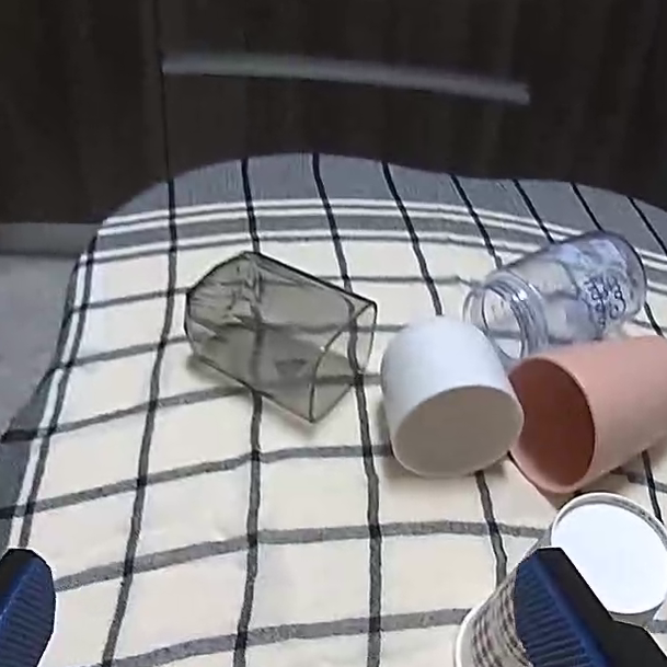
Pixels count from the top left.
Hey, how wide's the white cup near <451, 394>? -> around 6.5cm
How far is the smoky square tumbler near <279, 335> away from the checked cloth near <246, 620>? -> around 14.5cm
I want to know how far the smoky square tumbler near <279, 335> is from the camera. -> around 35.0cm
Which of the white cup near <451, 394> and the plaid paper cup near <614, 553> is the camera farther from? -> the white cup
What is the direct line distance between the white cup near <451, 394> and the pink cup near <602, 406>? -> around 7.6cm
